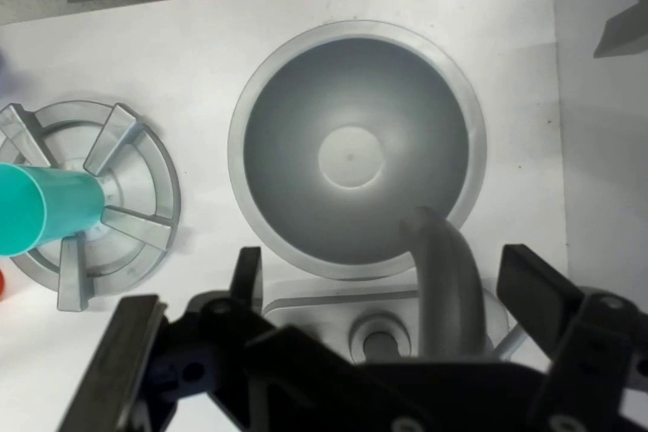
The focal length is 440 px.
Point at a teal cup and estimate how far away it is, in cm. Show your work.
Location: (71, 201)
Endpoints: (26, 252), (35, 166)
Size in pixels = sqrt((35 - 26)**2 + (252 - 166)**2) = 86 px
Real size ~ 4.5 cm
Depth = focal length * real size / size in pixels = 440 * 4.5 / 86 = 23.0 cm
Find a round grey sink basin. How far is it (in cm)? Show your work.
Location: (355, 240)
Endpoints: (255, 231), (455, 65)
Size in pixels = sqrt((455 - 255)**2 + (231 - 65)**2) = 260 px
Real size ~ 16.1 cm
Depth = focal length * real size / size in pixels = 440 * 16.1 / 260 = 27.2 cm
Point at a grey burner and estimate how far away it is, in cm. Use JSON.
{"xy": [166, 180], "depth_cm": 28.5}
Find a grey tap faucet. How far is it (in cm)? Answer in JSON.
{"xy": [448, 282], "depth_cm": 12.8}
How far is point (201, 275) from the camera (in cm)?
29.9
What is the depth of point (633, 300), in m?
0.21
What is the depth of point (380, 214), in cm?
29.7
